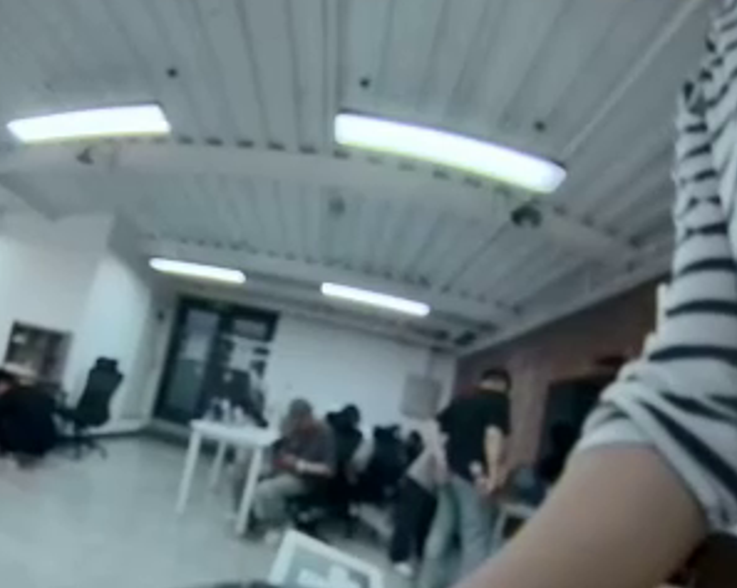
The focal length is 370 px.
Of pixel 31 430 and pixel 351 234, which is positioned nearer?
pixel 31 430

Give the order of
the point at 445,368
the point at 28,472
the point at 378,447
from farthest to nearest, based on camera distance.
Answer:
the point at 445,368 → the point at 378,447 → the point at 28,472

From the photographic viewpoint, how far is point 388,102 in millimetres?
2318

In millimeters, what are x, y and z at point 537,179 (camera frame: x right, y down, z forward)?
(931, -640, 2160)

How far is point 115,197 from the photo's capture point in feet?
11.37

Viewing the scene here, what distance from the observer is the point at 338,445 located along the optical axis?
2621 millimetres

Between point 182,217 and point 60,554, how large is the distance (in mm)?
3541

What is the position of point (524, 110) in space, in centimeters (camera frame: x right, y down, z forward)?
(90.9, -104.8, 219.2)

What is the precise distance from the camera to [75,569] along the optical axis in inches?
41.08

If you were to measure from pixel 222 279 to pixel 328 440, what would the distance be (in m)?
2.77

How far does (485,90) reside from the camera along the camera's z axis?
2.13 m

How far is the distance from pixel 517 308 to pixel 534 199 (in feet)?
6.76

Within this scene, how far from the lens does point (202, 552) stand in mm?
1747

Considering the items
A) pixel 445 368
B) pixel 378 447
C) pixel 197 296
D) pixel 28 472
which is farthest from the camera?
pixel 445 368

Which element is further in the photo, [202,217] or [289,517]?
[202,217]

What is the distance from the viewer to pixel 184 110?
2416 mm

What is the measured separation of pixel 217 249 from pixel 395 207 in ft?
7.45

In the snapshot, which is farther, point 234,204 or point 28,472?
point 234,204

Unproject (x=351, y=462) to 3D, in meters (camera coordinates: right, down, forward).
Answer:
(-0.089, 1.356, 2.873)

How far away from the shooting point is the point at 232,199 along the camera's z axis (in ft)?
11.48

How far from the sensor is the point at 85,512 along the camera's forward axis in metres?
1.65

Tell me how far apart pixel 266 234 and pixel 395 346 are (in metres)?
2.13

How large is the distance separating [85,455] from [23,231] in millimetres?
2818
